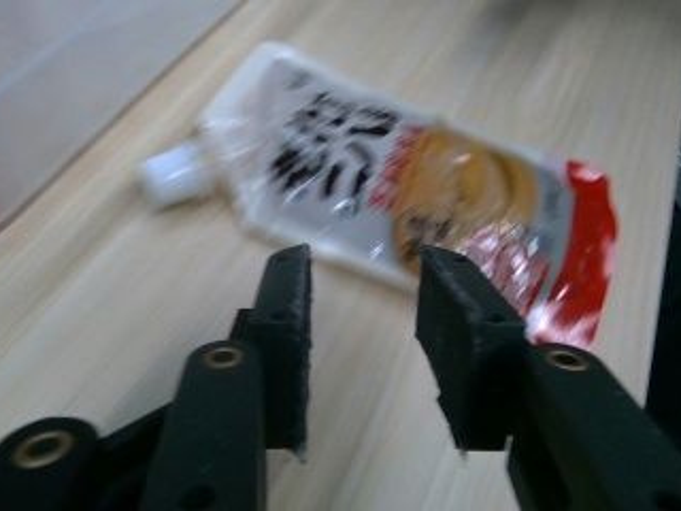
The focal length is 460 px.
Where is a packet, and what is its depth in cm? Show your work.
Position in the image: (364, 179)
Edges: (204, 113), (610, 273)
Size in the image = √((610 - 204)² + (273 - 113)²) = 436 px
Actual size ≈ 16.1 cm
Distance from the camera = focal length · actual size / size in the image = 460 · 16.1 / 436 = 17.0 cm
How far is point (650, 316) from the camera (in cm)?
17.8
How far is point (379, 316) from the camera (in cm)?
16.1
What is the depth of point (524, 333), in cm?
7.5
